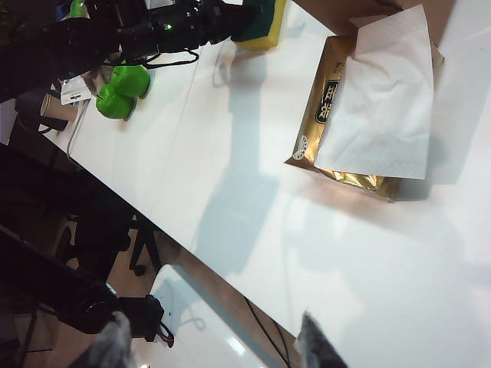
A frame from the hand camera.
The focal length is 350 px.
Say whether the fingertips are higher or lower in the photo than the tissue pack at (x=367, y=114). lower
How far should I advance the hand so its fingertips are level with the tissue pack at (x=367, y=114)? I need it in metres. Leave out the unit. 0.216
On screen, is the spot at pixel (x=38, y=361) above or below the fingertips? below
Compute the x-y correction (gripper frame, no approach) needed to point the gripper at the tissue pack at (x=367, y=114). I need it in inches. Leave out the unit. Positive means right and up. +4.0, -0.8
